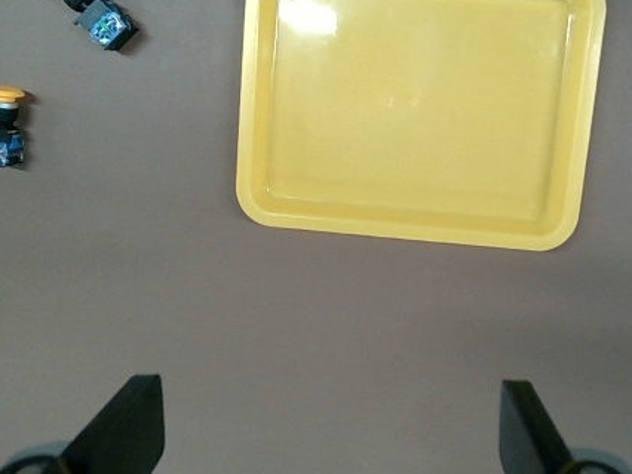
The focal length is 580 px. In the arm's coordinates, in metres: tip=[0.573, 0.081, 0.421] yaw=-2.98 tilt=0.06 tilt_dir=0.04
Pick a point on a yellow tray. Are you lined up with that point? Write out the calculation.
Yellow tray: at (252, 91)
Where the gripper would land: (386, 196)
Offset right in the picture ≈ -0.126 m
Offset up in the picture ≈ 0.107 m
Picture right, in the arm's axes = (cos(yaw), sin(yaw)) = (cos(-2.98), sin(-2.98)) = (-0.987, -0.161)
Picture up, in the arm's axes = (-sin(yaw), cos(yaw)) = (0.161, -0.987)
Move = offset right × picture right + offset up × picture up = -0.126 × (-0.987, -0.161) + 0.107 × (0.161, -0.987) = (0.142, -0.085) m
Target = tip + move = (0.573, 0.081) + (0.142, -0.085) = (0.715, -0.004) m
Length of the move = √(0.142² + (-0.085)²) = 0.165 m
Lined up (within 0.02 m)? 0.165 ≥ 0.02, so no
